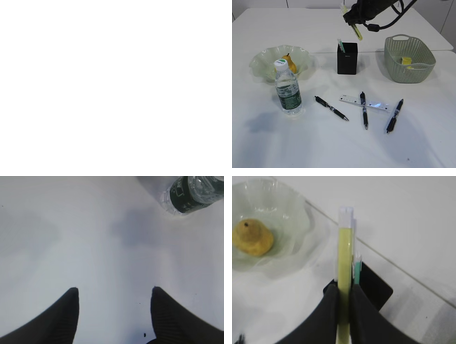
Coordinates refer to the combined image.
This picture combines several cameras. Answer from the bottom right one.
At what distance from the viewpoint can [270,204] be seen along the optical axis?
414 millimetres

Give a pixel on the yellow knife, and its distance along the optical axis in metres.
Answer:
(345, 277), 0.107 metres

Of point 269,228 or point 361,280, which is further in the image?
point 269,228

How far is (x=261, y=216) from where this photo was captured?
413 millimetres

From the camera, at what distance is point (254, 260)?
0.36 m

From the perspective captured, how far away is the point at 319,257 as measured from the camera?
0.38 m

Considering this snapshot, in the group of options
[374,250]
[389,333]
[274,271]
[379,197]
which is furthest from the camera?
[379,197]

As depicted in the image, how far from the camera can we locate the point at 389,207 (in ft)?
1.49

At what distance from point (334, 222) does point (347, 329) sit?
1.135 feet

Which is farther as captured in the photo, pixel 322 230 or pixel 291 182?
pixel 291 182

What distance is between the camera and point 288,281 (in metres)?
0.35

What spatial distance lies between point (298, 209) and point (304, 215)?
1.21 inches

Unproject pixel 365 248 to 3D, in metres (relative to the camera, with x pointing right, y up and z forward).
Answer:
(0.048, 0.012, 0.395)

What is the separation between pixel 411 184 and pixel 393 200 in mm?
86

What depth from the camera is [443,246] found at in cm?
40.6

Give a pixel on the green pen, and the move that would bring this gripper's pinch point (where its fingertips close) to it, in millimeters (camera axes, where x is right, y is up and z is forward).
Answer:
(357, 267), offset (20, 4, 135)

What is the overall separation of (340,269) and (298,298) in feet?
0.84

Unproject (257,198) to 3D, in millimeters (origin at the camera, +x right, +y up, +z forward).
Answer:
(-205, 128, 404)

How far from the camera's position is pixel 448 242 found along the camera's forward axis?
16.24 inches
